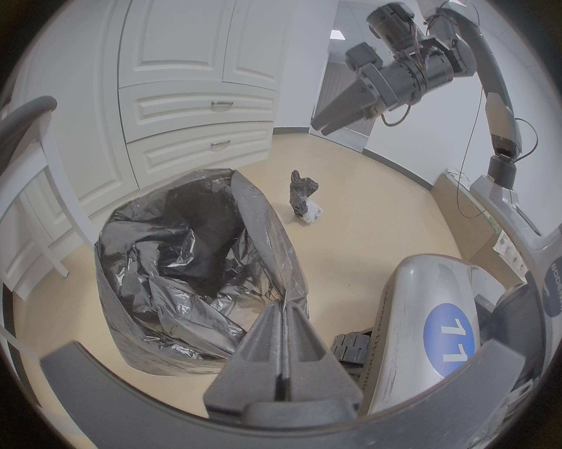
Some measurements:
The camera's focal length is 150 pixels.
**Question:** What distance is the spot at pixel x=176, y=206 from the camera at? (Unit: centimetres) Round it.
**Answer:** 18 centimetres.

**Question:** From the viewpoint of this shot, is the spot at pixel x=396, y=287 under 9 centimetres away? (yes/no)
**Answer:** No.

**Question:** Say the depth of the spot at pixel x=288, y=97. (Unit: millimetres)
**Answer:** 1490 millimetres.

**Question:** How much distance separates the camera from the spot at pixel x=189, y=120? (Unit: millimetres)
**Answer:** 456 millimetres.

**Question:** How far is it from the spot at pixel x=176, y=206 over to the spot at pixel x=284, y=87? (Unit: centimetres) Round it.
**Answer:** 194 centimetres.

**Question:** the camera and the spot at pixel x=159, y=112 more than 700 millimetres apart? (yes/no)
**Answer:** No.

